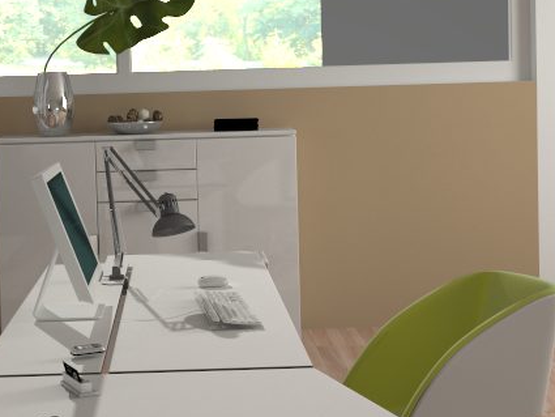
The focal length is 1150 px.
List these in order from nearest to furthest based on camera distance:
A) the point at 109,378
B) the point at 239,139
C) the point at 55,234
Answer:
the point at 109,378 → the point at 55,234 → the point at 239,139

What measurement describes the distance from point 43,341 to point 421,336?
1.04 metres

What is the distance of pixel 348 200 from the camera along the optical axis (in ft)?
20.5

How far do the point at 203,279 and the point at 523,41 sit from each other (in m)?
3.22

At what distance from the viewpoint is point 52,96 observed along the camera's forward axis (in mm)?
5716

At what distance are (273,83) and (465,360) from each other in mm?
3489

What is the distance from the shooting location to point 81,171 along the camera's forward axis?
5.73m

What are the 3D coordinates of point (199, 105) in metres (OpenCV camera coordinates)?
(-0.42, -0.55, 6.11)

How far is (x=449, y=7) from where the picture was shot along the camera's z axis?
6.29m

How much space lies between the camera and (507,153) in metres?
6.29

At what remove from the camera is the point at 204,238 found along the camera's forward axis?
5787 millimetres

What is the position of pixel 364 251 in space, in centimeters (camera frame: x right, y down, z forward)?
(47, 23, 629)

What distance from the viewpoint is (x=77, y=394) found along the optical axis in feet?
8.21

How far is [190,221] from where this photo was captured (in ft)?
11.7

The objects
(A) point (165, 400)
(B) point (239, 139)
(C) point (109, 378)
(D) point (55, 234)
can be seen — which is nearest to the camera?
(A) point (165, 400)

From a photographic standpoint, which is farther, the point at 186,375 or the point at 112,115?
the point at 112,115

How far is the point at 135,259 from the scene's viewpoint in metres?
4.47

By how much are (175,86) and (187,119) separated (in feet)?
0.68

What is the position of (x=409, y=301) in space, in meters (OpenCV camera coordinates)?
(0.71, 0.50, 6.34)

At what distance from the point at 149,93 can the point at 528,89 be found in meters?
2.03

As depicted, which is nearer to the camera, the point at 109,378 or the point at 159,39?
the point at 109,378

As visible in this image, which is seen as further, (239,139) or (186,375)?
(239,139)

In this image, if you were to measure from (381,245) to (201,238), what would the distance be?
1064 millimetres
